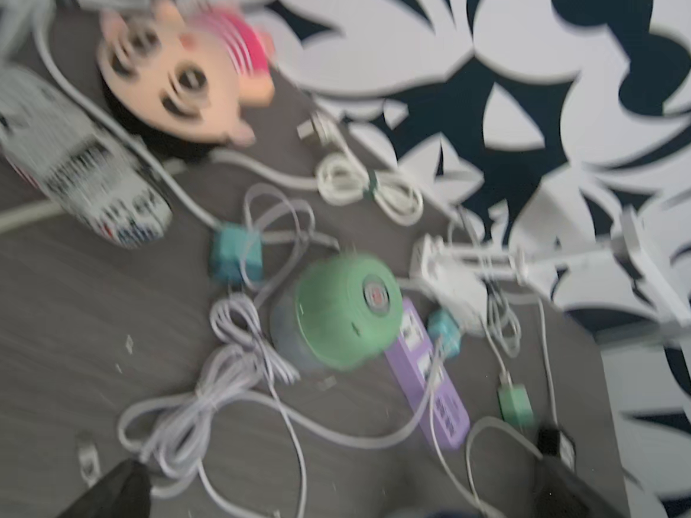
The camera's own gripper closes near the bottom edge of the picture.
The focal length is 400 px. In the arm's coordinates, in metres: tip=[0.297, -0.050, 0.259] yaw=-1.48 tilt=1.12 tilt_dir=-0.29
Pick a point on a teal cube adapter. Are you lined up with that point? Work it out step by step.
Teal cube adapter: pixel (235, 237)
Going straight down, the gripper lands at: (107, 493)
Gap right in the picture ≈ 0.052 m
Gap up in the picture ≈ 0.194 m
Picture right, in the arm's axes = (cos(yaw), sin(yaw)) = (cos(-1.48), sin(-1.48)) = (0.091, -0.996)
Picture up, in the arm's axes = (-sin(yaw), cos(yaw)) = (0.996, 0.091)
Move = gap right * picture right + gap up * picture up = 0.052 * (0.091, -0.996) + 0.194 * (0.996, 0.091) = (0.198, -0.034) m
Goal = tip + move = (0.297, -0.050) + (0.198, -0.034) = (0.495, -0.084) m
Length of the move = sqrt(0.198^2 + (-0.034)^2) = 0.201 m
Lined up (within 0.02 m)? 0.201 >= 0.02, so no
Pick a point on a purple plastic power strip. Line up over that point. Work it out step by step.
Purple plastic power strip: pixel (409, 355)
Going straight down, the gripper lands at: (107, 493)
Gap right in the picture ≈ 0.270 m
Gap up in the picture ≈ 0.129 m
Picture right, in the arm's axes = (cos(yaw), sin(yaw)) = (cos(-1.48), sin(-1.48)) = (0.091, -0.996)
Picture up, in the arm's axes = (-sin(yaw), cos(yaw)) = (0.996, 0.091)
Move = gap right * picture right + gap up * picture up = 0.270 * (0.091, -0.996) + 0.129 * (0.996, 0.091) = (0.153, -0.257) m
Goal = tip + move = (0.297, -0.050) + (0.153, -0.257) = (0.450, -0.307) m
Length of the move = sqrt(0.153^2 + (-0.257)^2) = 0.299 m
Lined up before moving (within 0.02 m)? 0.299 >= 0.02, so no
